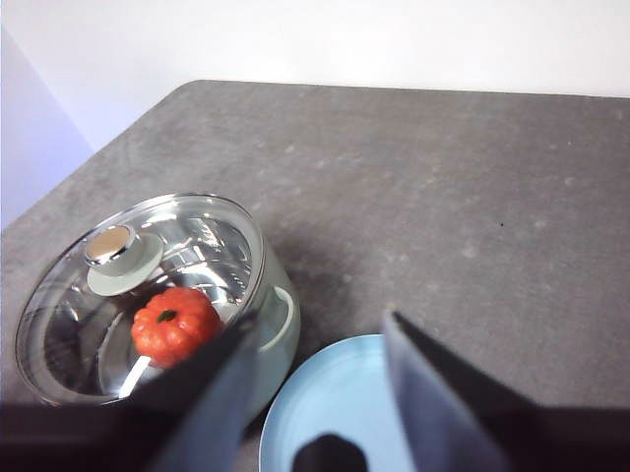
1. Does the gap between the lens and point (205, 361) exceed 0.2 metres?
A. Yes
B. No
B. No
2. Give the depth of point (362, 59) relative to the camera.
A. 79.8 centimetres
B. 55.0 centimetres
A. 79.8 centimetres
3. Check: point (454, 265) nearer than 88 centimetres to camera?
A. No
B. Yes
B. Yes
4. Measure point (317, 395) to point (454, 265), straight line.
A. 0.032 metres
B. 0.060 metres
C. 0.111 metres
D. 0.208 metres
D. 0.208 metres
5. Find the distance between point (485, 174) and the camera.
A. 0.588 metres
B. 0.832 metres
A. 0.588 metres
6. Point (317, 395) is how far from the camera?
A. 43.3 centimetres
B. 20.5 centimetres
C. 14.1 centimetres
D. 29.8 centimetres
A. 43.3 centimetres
